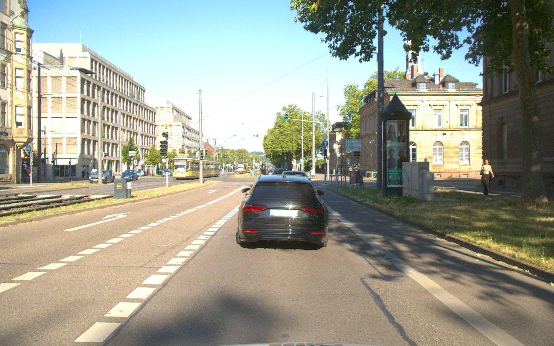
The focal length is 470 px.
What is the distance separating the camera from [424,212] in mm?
15361

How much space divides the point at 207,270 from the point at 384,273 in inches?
107

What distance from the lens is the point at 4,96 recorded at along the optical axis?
4534cm

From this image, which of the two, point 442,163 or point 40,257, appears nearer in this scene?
point 40,257

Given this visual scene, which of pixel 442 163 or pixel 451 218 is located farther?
pixel 442 163

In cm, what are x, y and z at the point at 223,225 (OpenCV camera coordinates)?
(-161, 146, 1297)

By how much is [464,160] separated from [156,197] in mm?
46363

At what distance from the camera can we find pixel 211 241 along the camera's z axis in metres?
9.97

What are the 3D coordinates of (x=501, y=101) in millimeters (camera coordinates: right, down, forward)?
(13572, -4032, 28763)

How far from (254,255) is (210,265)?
1202 millimetres

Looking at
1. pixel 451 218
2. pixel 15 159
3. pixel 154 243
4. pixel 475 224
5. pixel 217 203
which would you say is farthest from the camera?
pixel 15 159

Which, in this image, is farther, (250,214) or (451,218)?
(451,218)

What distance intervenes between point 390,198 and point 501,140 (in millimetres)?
12570

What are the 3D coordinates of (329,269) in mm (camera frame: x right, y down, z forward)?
(764, 1502, 7402)

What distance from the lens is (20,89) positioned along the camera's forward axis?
155 ft

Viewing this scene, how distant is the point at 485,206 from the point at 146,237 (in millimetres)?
10961

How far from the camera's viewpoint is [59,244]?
9.39m

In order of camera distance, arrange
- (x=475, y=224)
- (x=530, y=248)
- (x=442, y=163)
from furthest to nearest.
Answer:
(x=442, y=163) → (x=475, y=224) → (x=530, y=248)

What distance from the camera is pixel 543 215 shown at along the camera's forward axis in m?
12.8

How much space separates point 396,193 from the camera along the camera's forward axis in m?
23.7

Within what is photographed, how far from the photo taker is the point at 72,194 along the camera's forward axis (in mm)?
28733

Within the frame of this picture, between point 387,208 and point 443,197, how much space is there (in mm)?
4649

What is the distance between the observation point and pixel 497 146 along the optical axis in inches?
1153
